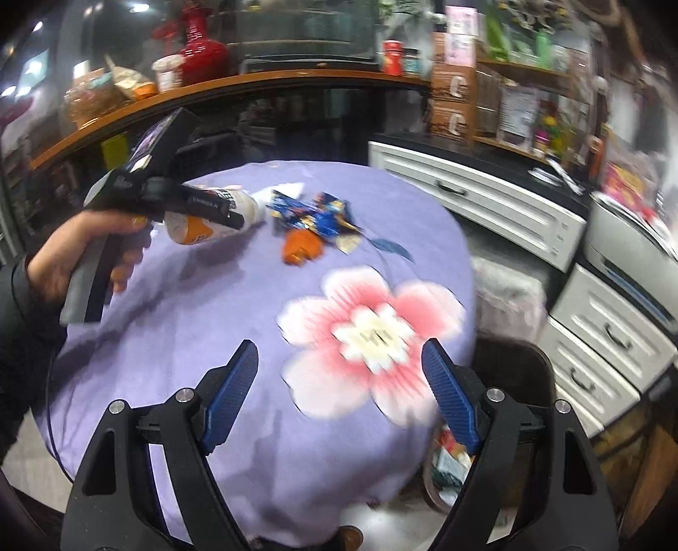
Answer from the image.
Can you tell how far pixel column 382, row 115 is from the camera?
About 1.294 m from the camera.

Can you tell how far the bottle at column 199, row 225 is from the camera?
About 0.232 m from the camera.

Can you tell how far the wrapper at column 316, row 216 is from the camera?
About 0.291 m from the camera.

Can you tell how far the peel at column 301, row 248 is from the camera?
About 0.283 m from the camera.

